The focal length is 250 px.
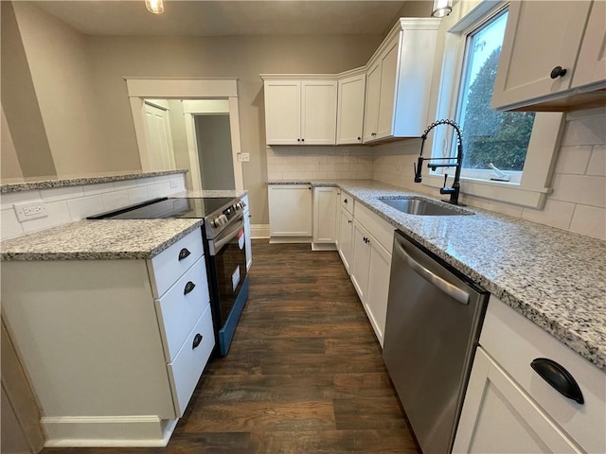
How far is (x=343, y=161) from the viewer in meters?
3.63

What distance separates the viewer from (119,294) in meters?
0.91

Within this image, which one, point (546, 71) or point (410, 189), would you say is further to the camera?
point (410, 189)

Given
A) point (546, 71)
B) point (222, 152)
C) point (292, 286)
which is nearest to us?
point (546, 71)

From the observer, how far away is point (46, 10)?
8.95ft

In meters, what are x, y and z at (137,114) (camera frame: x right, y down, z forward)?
(-2.31, -1.57, 3.44)

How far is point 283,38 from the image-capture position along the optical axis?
10.7 feet

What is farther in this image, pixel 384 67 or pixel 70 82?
pixel 70 82

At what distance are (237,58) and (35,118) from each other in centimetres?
242

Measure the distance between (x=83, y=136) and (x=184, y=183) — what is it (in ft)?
6.74

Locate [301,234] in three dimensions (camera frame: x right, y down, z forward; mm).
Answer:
(-20, 101, 3492)

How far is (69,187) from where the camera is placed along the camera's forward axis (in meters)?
1.19

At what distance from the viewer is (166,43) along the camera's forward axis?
3246 mm

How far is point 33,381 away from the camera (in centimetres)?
100

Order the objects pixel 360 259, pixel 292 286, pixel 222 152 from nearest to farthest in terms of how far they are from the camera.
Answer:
pixel 360 259 < pixel 292 286 < pixel 222 152

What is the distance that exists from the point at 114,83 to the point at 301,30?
2.63 meters

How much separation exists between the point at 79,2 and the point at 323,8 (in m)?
2.57

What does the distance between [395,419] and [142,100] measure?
4.40 metres

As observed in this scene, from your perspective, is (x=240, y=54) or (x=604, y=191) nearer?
(x=604, y=191)

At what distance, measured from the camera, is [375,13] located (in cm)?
279

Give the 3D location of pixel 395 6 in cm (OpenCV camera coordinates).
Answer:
(99, -237, 264)

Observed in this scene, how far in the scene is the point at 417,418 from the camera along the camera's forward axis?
1.00 metres

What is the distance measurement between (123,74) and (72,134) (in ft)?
3.44
